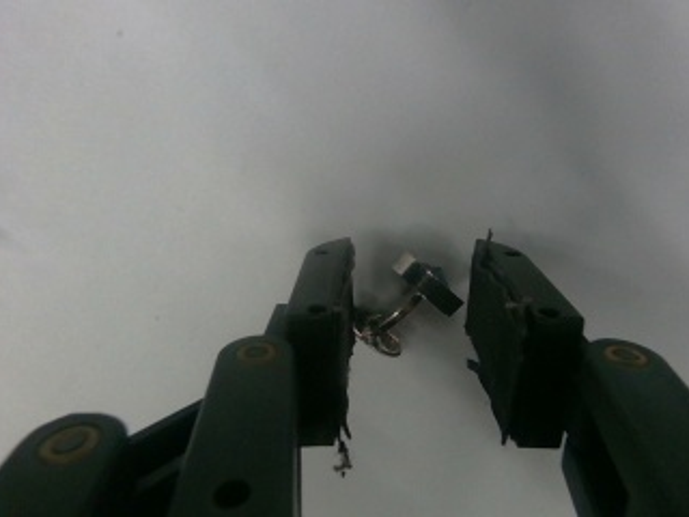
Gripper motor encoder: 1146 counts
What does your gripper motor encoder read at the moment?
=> 1146 counts
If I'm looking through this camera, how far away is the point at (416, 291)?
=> The depth is 11.3 cm.
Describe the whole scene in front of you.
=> Two dark gripper fingers with worn, ragged inner edges reach in from the bottom of the view. Between them is a small, shiny metal item with a dark blocky part and a pale end. The background is a plain, pale grey-white surface with soft shadows.
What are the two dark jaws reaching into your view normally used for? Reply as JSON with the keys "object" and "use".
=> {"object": "gripper jaws", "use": "grasping and holding objects"}
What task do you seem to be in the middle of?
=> Grasping or releasing a small metal item
